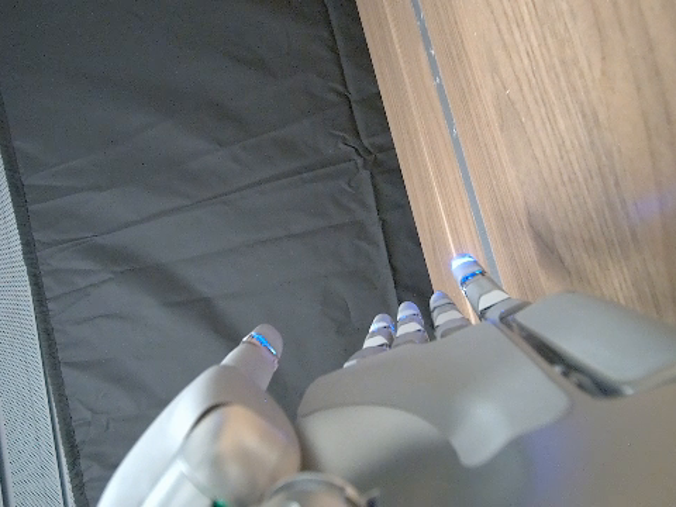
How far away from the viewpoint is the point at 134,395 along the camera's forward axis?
0.651 metres

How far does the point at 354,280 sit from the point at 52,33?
82.7 cm

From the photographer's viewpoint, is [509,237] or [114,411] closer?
[509,237]

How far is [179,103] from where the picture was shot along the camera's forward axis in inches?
26.25

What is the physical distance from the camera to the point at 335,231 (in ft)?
2.044

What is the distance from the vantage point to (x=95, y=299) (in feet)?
2.203

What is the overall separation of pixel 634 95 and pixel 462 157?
0.172 meters

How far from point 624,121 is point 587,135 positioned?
1.8 cm

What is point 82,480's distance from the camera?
65.2 cm

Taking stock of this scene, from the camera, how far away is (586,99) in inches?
5.48

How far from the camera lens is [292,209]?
63.4cm

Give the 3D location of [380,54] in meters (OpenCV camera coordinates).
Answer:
(0.068, -0.290, 0.511)

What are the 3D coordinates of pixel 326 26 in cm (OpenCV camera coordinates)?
(-2.4, -41.3, 64.0)

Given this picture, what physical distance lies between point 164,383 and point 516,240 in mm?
700

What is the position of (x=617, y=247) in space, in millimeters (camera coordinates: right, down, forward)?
(124, -2, 140)

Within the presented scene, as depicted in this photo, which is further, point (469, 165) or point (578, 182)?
point (469, 165)

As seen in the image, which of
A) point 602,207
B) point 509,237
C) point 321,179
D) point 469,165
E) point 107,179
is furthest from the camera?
point 107,179

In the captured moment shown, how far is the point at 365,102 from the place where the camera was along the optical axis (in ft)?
2.050

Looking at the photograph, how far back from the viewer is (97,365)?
664 millimetres

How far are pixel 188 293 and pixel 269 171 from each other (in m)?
0.291

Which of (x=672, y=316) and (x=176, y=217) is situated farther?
(x=176, y=217)

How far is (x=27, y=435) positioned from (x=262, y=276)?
4.309 ft

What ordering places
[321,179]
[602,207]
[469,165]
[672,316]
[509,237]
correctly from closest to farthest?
[672,316], [602,207], [509,237], [469,165], [321,179]
